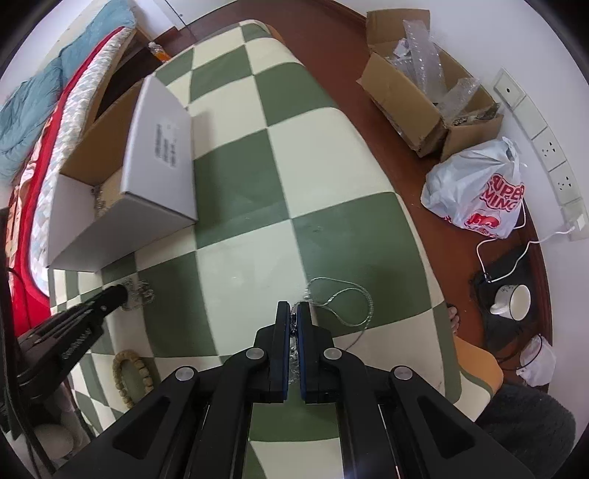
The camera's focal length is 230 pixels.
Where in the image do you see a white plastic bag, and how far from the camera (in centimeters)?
(478, 195), 36.8 cm
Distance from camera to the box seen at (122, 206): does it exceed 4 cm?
Yes
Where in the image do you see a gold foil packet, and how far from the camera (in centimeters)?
Not found
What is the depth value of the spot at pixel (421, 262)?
12.6 cm
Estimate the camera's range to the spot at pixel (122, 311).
17.7 cm
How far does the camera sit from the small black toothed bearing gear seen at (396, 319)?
Small black toothed bearing gear not found
